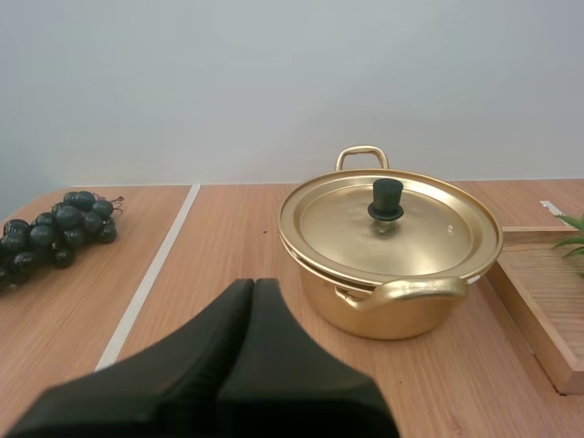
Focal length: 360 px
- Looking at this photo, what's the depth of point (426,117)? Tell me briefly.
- Along the camera's viewing axis, point (426,117) is 44.4 centimetres out.
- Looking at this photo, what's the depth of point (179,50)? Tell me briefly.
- Along the camera's viewing axis, point (179,50) is 40.6 centimetres out.
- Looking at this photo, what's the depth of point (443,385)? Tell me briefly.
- Along the camera's viewing axis, point (443,385) is 23.9 centimetres out.
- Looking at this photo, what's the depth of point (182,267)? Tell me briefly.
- Along the camera's viewing axis, point (182,267) is 35.1 centimetres out.
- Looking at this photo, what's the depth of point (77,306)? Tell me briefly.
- Along the camera's viewing axis, point (77,306) is 31.0 centimetres out.
